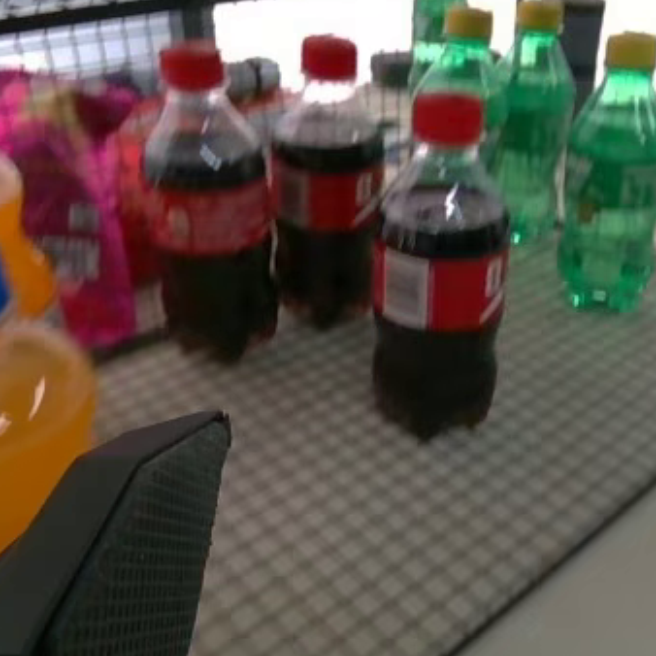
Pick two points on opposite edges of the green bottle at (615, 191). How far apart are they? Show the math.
Actual span ≈ 15.7 cm
Edges: (602, 308), (633, 34)
Apparent span = √((633 − 602)² + (308 − 34)²) = 276 px
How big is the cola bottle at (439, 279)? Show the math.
Actual span ≈ 15.8 cm
Edges: (426, 438), (455, 93)
Apparent span = √((455 − 426)² + (438 − 93)²) = 346 px
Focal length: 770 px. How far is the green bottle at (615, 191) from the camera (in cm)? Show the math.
Distance = focal length × actual span ÷ apparent span = 770 × 15.7 ÷ 276 = 43.8 cm
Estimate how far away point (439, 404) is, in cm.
35.9
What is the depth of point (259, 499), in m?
0.34
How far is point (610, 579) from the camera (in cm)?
30.0
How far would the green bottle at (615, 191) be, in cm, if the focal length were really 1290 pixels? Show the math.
Distance = focal length × actual span ÷ apparent span = 1290 × 15.7 ÷ 276 = 73.4 cm
